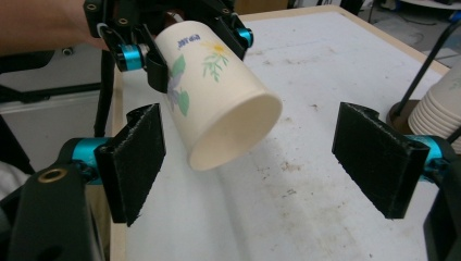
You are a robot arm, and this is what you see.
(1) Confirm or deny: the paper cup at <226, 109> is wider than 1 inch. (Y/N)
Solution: Y
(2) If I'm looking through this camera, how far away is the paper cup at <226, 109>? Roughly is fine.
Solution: ~5 inches
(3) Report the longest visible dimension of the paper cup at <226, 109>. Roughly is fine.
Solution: ~4 inches
